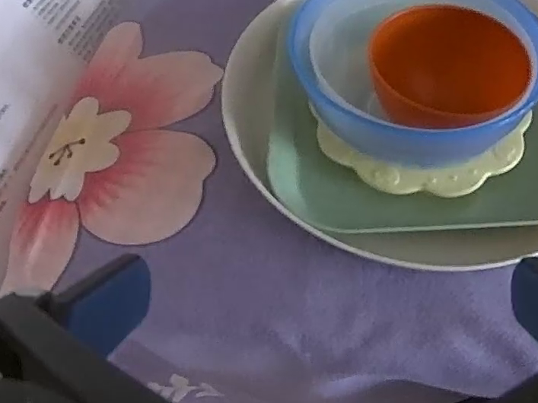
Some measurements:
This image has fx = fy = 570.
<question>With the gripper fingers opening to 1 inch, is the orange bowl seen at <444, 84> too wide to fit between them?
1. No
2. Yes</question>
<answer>2</answer>
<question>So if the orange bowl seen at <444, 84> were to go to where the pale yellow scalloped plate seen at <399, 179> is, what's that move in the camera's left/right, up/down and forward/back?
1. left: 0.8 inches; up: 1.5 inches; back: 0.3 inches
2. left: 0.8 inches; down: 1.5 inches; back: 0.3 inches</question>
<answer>2</answer>
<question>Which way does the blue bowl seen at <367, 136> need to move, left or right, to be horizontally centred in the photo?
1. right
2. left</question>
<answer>2</answer>
